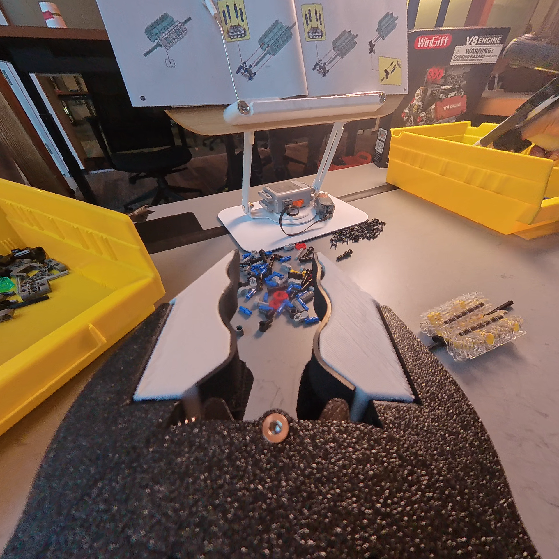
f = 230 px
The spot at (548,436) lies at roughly 155 mm from the camera.
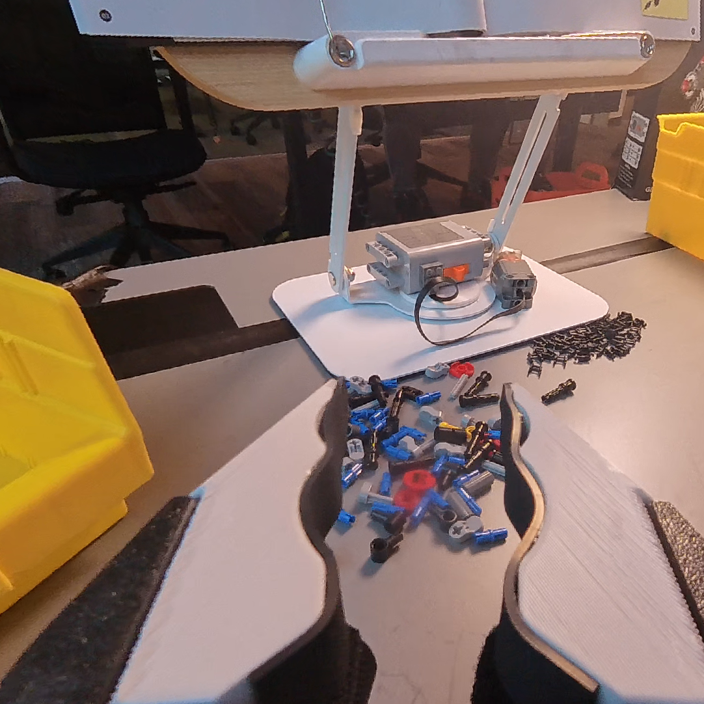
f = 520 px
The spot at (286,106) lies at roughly 277 mm from the camera.
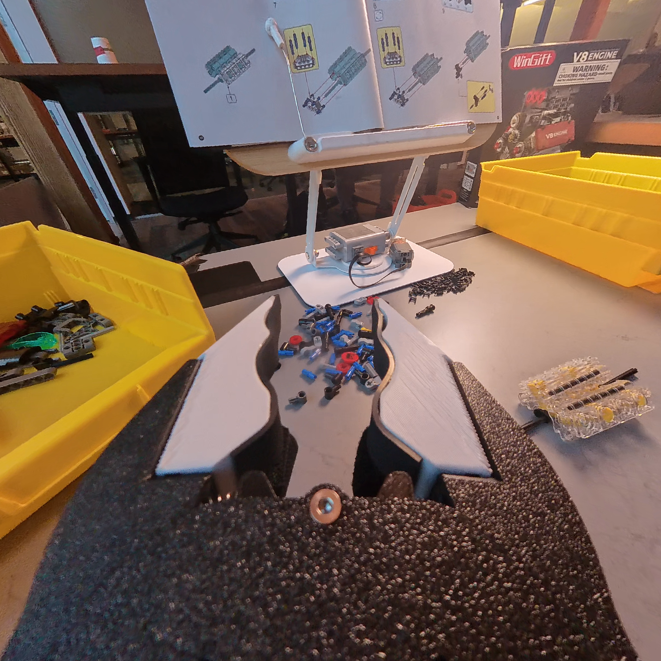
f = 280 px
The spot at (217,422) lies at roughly 72 mm from the camera.
